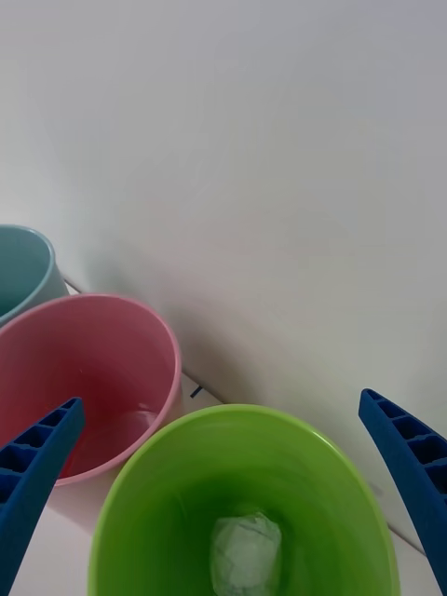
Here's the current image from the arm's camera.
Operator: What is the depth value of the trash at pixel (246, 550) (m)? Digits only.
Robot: 0.329
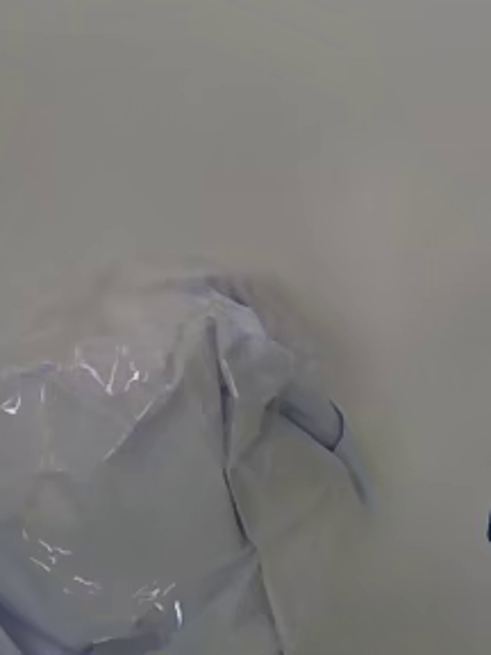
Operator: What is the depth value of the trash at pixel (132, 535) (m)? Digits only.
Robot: 0.129
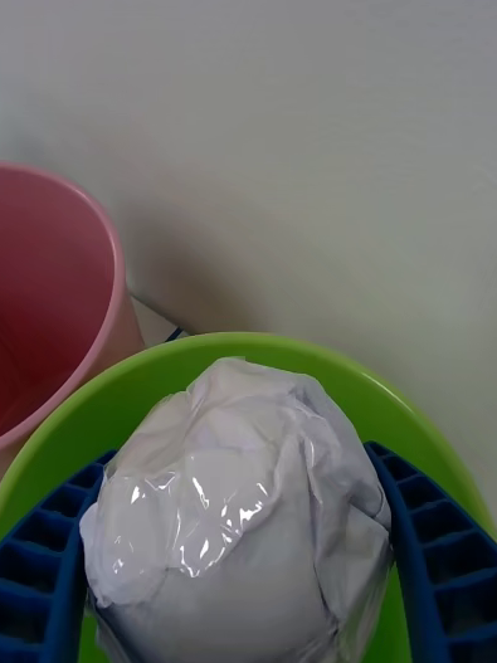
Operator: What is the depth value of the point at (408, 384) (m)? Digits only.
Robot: 0.321
